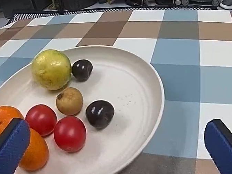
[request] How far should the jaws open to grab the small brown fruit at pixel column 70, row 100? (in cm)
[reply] 3.0 cm
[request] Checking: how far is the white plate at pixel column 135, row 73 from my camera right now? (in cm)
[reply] 24.8 cm
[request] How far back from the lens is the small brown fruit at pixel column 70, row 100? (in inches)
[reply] 8.3 in
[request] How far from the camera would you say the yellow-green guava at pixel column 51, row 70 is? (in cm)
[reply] 23.3 cm
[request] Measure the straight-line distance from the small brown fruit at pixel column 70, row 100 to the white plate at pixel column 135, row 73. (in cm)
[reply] 8.3 cm
